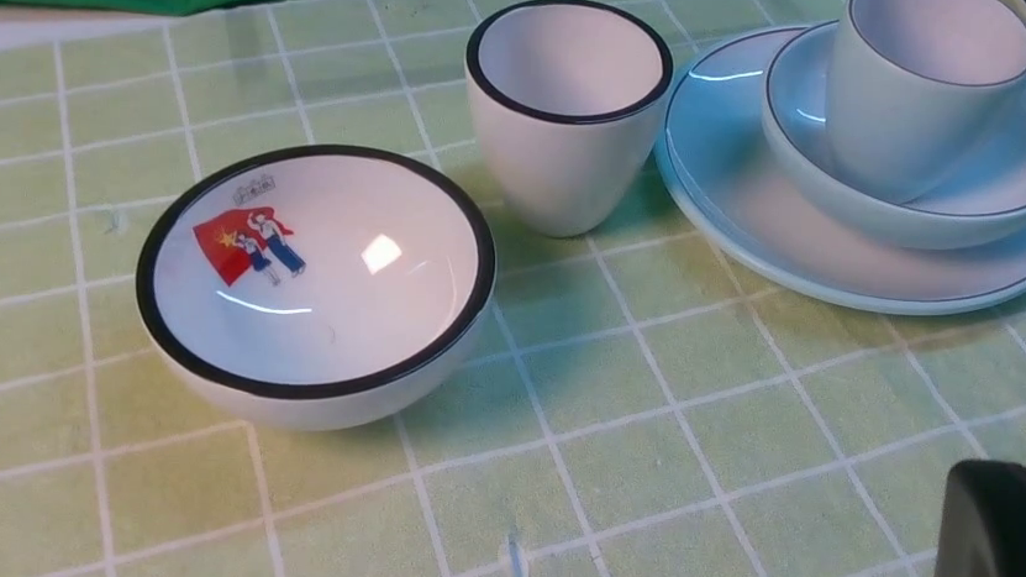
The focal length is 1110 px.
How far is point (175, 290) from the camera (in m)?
0.360
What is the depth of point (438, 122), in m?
0.494
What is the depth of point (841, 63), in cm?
42.4
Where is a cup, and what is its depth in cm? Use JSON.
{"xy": [568, 62], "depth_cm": 43.9}
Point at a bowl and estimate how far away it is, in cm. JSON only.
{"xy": [315, 262], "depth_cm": 41.0}
